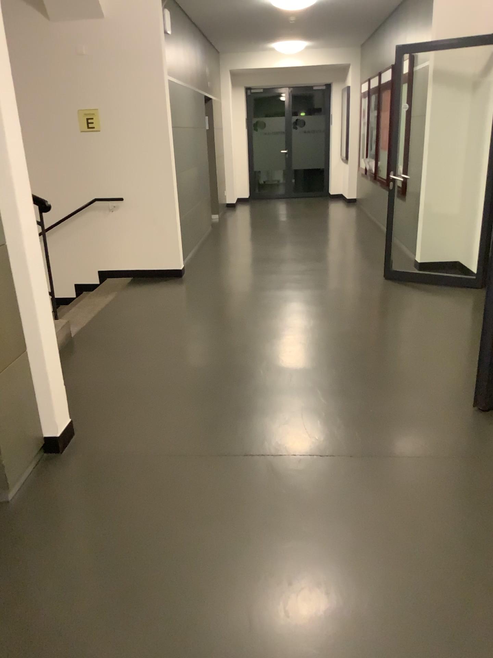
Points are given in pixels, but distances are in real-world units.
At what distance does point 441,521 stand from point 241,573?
2.73 feet

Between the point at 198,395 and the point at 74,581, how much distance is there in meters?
1.48

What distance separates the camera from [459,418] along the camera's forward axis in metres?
2.93

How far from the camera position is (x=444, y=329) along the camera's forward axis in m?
4.17

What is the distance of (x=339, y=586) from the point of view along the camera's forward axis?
189 cm

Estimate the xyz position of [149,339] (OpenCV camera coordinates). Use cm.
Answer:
(-76, 14, 425)

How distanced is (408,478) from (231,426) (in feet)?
3.17

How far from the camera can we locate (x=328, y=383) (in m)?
3.41

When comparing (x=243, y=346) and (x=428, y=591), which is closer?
(x=428, y=591)

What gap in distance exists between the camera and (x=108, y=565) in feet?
6.63

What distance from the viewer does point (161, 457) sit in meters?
2.69

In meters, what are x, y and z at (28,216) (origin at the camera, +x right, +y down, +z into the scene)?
(-0.98, -0.48, 2.45)

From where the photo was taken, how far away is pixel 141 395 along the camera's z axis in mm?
3330

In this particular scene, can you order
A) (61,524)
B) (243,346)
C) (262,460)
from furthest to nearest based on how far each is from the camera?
(243,346), (262,460), (61,524)

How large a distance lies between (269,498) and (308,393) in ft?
3.39

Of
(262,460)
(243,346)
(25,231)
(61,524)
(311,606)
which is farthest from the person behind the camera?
(243,346)

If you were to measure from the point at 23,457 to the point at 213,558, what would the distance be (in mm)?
1025

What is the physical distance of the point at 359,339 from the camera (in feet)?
13.4

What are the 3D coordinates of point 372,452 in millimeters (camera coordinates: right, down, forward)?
(620, 637, 2650)

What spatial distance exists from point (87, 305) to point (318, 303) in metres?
2.12

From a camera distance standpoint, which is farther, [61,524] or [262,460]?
[262,460]

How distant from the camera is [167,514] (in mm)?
2291

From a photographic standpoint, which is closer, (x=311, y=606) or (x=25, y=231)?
(x=311, y=606)
